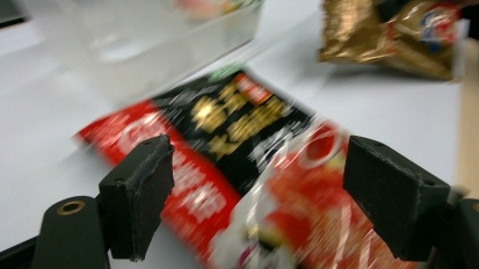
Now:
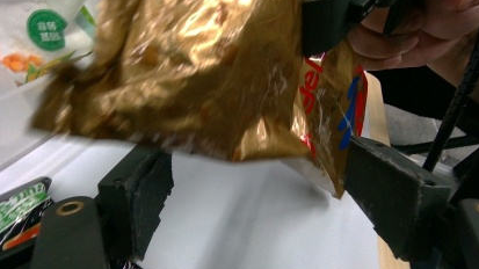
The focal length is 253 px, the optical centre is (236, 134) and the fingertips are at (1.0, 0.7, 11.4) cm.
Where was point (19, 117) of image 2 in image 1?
[212, 40]
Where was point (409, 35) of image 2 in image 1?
out of view
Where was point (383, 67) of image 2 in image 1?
[467, 4]
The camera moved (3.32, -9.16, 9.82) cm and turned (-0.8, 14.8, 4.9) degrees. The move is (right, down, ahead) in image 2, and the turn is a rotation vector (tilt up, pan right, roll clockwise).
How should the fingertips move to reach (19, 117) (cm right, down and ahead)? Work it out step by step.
Same point in image 1: (212, 40)
Lens distortion: small
Corrected for the turn = (212, 40) rotated by (0.8, -14.8, -4.9) degrees = (134, 35)
Disparity in x = 134 - 19 = 115 px
Pixels from centre = 134 - 236 = -102 px
Depth = (focal length · move right - pixels from centre · move ahead) / disparity = (253 · 3.32 - (-102) · 9.82) / 115 = (839.96 - (-1001.64)) / 115 = 1841.6 / 115 = 16.0 cm
Right of the camera ≈ -13.9 cm
Down from the camera ≈ -1.1 cm
From the fingertips = (right, down, depth) - fingertips = (-13.9, -1.1, 16.0) - (1.0, 0.7, 11.4) = (-14.9, -1.8, 4.6) cm
Would the fingertips close on that exact spot? no
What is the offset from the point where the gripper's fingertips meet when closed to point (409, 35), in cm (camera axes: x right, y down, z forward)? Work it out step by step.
Same point in image 1: out of view, so can't triangulate
Depth by eye ≈ 15.8 cm
Right of the camera ≈ 11.0 cm
Down from the camera ≈ -6.3 cm
From the fingertips = (right, down, depth) - fingertips = (11.0, -6.3, 15.8) - (1.0, 0.7, 11.4) = (10.0, -7.0, 4.4) cm
Would the fingertips close on that exact spot? no
